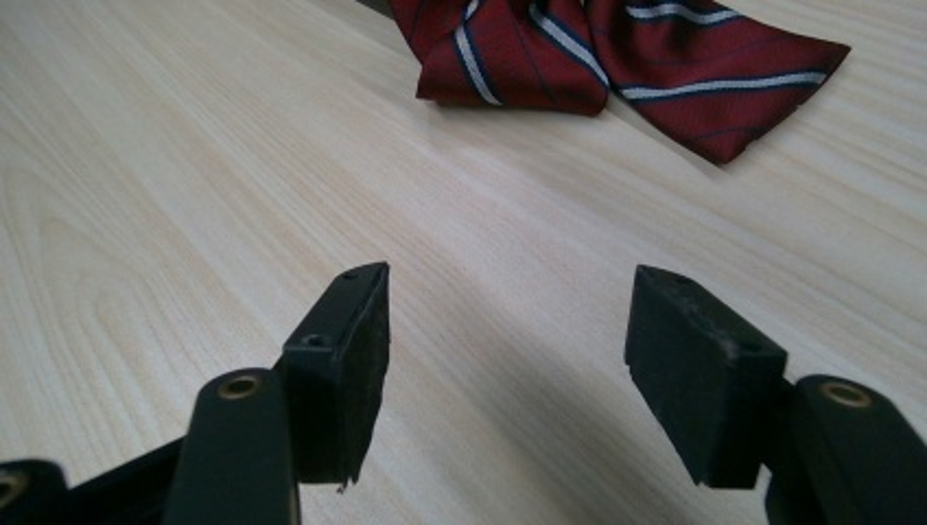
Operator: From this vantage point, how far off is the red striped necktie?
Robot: 6.2 in.
